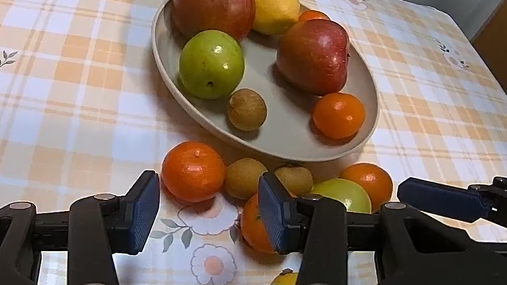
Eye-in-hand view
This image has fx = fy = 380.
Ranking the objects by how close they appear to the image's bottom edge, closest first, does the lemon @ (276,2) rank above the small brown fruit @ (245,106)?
no
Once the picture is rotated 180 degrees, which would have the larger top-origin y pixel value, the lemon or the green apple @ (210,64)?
the lemon
